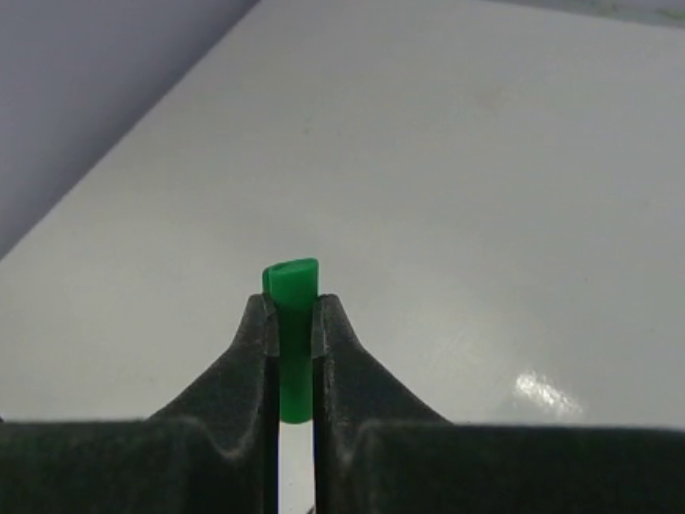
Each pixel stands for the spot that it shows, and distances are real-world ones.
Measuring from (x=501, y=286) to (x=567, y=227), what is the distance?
0.065 meters

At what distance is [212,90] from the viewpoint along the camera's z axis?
2.282 ft

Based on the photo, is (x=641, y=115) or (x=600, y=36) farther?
(x=600, y=36)

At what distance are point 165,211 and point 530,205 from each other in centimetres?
34.5

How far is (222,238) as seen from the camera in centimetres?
55.8

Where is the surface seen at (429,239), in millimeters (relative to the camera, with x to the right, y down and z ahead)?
(66, -13, 479)

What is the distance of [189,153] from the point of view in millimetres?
645

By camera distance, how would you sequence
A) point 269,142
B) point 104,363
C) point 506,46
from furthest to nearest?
point 269,142 → point 506,46 → point 104,363

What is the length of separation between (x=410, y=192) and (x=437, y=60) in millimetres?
162

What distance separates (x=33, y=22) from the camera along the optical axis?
0.620 meters

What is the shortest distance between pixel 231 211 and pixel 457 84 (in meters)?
0.238

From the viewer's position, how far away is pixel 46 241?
65.0 centimetres

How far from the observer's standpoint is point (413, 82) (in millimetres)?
587

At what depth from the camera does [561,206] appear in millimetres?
456

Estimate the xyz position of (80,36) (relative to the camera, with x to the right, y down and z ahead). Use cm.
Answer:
(-29.1, -24.5, 66.1)

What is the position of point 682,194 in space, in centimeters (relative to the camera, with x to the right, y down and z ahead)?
(23.0, -4.3, 43.0)

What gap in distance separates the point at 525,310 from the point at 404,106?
0.790 ft

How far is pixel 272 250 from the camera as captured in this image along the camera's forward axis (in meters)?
0.528

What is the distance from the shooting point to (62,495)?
32 mm

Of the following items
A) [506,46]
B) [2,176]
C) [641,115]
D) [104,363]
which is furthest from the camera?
[2,176]

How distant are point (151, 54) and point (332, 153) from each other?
31.3 centimetres

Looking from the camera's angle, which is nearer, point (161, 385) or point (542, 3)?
point (161, 385)

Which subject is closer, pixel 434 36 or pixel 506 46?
pixel 506 46
